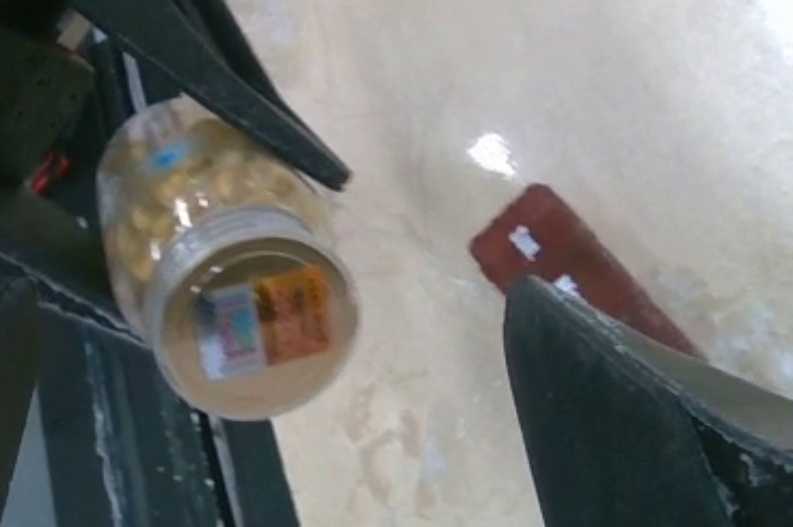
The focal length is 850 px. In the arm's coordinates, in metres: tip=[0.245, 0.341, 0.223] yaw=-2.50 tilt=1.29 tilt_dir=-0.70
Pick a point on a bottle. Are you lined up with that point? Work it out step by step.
Bottle: at (227, 275)
Where the gripper would land if lowered straight down: (348, 317)
Offset right in the image ≈ -0.015 m
Offset up in the image ≈ 0.007 m
Image right, in the arm's axes = (cos(yaw), sin(yaw)) = (cos(-2.50), sin(-2.50)) = (-0.801, -0.598)
Image up, in the arm's axes = (-sin(yaw), cos(yaw)) = (0.598, -0.801)
Move = offset right × image right + offset up × image up = -0.015 × (-0.801, -0.598) + 0.007 × (0.598, -0.801) = (0.016, 0.003) m
New position = tip + move = (0.245, 0.341) + (0.016, 0.003) = (0.261, 0.344) m
Distance to move = √(0.016² + 0.003²) = 0.016 m
Lined up (within 0.02 m)? 0.016 < 0.02, so yes
